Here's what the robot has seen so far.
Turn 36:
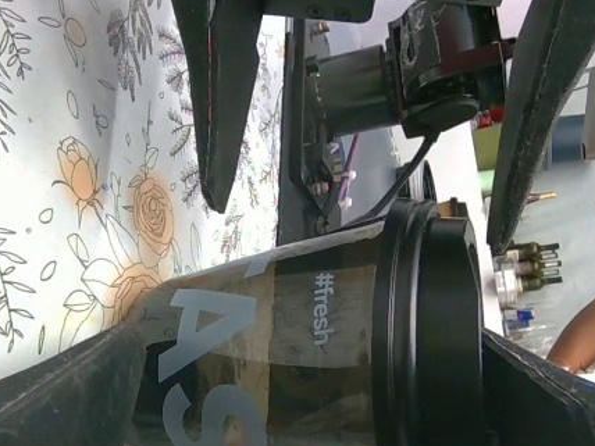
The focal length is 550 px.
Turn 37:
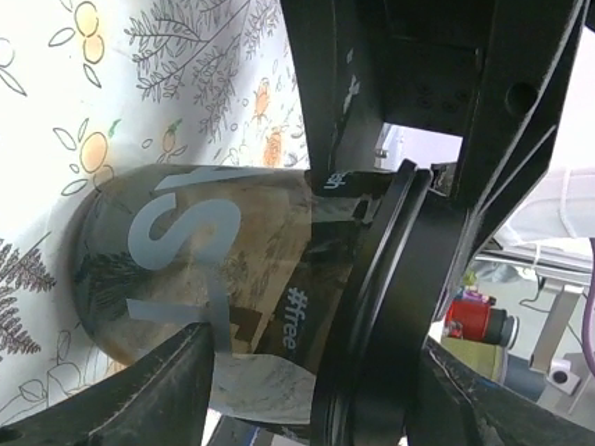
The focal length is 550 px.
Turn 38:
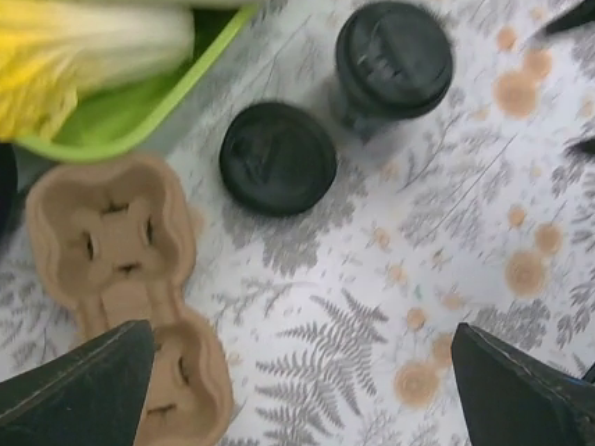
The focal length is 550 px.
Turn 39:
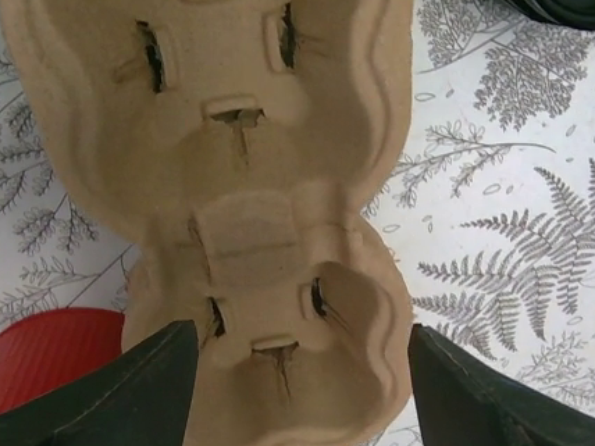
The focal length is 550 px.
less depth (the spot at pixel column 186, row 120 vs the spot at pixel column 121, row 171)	the spot at pixel column 121, row 171
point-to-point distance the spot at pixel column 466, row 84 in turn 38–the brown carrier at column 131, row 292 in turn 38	14.1 inches
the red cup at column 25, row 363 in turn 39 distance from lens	8.8 inches
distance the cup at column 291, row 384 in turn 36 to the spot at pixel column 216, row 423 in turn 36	1.0 inches
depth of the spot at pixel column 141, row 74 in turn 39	7.0 inches
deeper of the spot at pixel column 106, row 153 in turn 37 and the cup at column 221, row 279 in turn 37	the spot at pixel column 106, row 153 in turn 37
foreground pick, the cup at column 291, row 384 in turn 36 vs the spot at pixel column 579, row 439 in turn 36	the spot at pixel column 579, row 439 in turn 36
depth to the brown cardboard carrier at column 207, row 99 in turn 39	7.8 inches
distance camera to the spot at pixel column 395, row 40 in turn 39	6.0 inches
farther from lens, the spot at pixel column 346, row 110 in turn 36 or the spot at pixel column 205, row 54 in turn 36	the spot at pixel column 346, row 110 in turn 36
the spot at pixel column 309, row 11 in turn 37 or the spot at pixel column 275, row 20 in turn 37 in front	the spot at pixel column 309, row 11 in turn 37
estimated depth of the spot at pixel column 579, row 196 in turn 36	107.0 inches
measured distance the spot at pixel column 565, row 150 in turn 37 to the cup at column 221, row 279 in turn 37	29.4 inches
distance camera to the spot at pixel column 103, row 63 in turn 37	6.5 inches
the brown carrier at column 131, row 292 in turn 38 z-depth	14.5 inches
